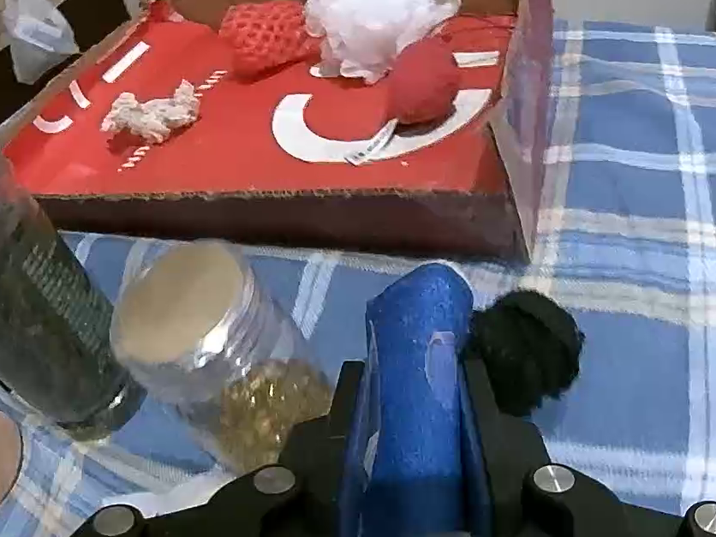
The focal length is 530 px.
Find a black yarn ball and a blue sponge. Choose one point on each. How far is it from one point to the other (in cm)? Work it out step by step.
Black yarn ball: pixel (525, 352), depth ≈ 14.3 cm
Blue sponge: pixel (418, 382), depth ≈ 10.6 cm
Difference across the image ≈ 3.1 cm
Depth difference = 14.3 - 10.6 = 3.7 cm
Total distance = √(difference across the image² + depth difference²) = √(3.1² + 3.7²) = 4.8 cm
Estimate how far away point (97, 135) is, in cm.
35.5
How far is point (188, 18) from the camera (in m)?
0.452
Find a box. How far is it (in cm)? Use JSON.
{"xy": [285, 219], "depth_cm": 21.0}
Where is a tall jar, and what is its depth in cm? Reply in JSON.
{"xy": [2, 288], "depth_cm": 13.2}
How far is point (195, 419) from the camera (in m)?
0.118
